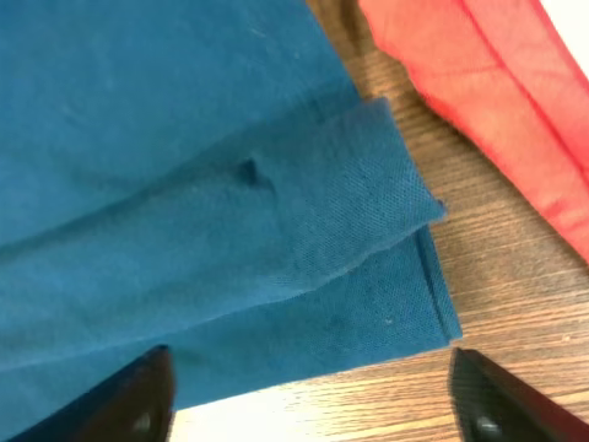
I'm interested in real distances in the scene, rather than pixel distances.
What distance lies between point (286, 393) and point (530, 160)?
155 millimetres

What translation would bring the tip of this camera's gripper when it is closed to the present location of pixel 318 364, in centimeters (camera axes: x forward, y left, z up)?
(9.2, -0.5, -3.2)

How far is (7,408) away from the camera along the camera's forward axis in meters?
0.259

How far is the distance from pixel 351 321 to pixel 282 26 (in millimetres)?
129

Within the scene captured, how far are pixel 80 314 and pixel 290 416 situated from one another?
5.02 inches

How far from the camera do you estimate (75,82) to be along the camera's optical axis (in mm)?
196

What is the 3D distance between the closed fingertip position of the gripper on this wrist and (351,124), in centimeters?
8.1

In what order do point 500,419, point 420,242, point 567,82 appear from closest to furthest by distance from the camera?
point 500,419
point 567,82
point 420,242

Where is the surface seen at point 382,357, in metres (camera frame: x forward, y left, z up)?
(0.174, -0.039, -0.061)

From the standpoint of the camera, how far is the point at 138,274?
21.0cm

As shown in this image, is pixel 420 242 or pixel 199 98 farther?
pixel 199 98

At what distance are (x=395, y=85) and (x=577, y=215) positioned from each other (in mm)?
83

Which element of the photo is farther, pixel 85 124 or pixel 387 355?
pixel 85 124

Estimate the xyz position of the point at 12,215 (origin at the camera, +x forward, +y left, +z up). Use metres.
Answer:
(0.224, 0.151, 0.003)

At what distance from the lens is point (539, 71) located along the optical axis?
0.124 m

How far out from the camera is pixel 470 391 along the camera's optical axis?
8.2 cm

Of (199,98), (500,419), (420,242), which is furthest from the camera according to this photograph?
(199,98)

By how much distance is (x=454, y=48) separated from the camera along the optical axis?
13.3 centimetres

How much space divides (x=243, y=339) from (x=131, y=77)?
0.135 meters

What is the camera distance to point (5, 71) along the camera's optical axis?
20.5 centimetres

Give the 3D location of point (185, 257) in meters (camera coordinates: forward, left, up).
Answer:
(0.200, 0.053, -0.018)

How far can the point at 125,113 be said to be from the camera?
19.2cm

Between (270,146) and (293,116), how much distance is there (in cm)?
1.6

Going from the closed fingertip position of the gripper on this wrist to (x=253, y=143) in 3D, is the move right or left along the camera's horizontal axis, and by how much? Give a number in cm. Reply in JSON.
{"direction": "left", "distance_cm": 2.4}

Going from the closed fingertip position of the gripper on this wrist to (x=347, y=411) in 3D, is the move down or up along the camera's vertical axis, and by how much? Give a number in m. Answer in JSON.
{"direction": "down", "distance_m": 0.060}

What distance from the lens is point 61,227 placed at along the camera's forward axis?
21.7 cm

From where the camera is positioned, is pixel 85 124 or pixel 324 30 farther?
pixel 85 124
